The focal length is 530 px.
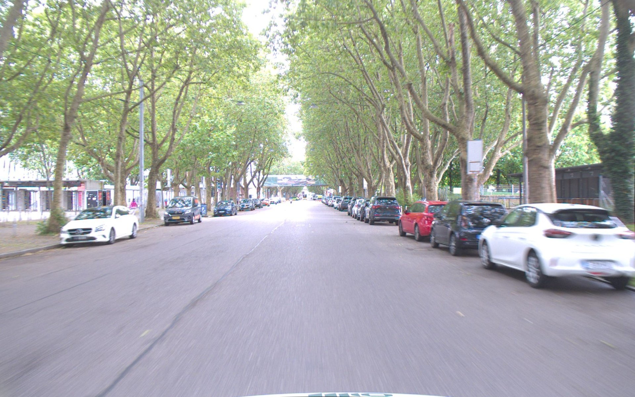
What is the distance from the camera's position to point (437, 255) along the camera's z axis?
14527mm

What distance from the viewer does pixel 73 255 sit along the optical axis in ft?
54.1

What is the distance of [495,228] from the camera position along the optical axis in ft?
38.1

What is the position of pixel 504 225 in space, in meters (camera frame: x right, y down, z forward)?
(3.81, 0.61, 11.20)

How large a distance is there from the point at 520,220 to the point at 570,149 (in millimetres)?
54525

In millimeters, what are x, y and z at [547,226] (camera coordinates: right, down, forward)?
(3971, 528, 9417)

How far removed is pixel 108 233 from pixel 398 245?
10.8 meters

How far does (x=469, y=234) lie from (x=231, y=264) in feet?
20.9

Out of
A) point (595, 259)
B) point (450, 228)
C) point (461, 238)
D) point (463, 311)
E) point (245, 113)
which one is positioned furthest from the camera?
point (245, 113)

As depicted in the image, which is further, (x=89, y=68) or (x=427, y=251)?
(x=89, y=68)

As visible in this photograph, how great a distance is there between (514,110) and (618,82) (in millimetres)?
20516

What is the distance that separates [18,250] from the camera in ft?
58.1

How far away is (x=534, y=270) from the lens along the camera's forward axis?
962cm

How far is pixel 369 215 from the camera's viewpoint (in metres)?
32.4

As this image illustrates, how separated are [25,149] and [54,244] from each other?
23.1 m

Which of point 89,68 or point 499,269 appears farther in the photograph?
point 89,68

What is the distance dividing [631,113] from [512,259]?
56.0 feet

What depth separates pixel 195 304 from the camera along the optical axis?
7808 mm

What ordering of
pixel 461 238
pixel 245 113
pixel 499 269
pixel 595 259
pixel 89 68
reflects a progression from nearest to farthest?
pixel 595 259 → pixel 499 269 → pixel 461 238 → pixel 89 68 → pixel 245 113

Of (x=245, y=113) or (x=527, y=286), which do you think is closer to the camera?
(x=527, y=286)

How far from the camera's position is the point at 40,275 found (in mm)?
11668

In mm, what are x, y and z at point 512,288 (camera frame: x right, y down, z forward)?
(3279, 1533, 9241)

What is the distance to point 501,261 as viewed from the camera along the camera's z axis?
11323 millimetres
